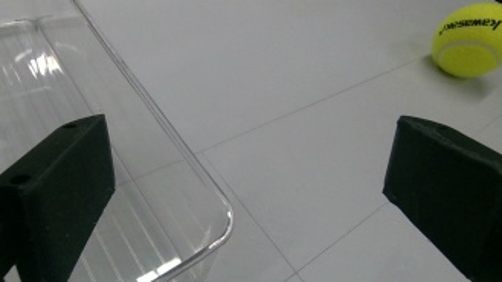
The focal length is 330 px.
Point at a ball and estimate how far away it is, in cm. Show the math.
Location: (478, 38)
Opposite edges: (456, 11), (496, 67)
Span in the image = sqrt((496 - 456)^2 + (67 - 11)^2) = 69 px
Real span: about 6.2 cm
Distance = focal length * real span / span in the image = 330 * 6.2 / 69 = 29.7 cm
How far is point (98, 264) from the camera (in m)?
0.155
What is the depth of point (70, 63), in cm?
24.1
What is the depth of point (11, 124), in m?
0.199
